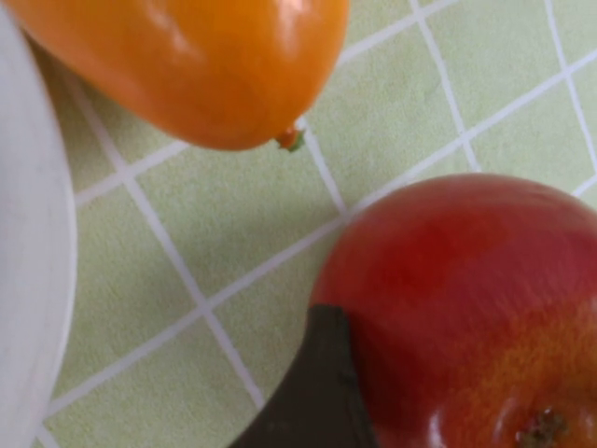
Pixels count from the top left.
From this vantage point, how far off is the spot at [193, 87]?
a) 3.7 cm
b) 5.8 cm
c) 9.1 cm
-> c)
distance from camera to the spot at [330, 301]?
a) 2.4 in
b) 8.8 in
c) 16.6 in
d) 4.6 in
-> d)
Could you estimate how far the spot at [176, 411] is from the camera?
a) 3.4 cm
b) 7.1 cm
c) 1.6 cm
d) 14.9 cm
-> d)
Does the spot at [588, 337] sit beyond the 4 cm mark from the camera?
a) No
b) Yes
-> b)
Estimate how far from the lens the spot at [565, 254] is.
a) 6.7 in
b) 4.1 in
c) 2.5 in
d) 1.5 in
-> b)
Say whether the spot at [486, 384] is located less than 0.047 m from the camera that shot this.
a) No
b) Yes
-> a)
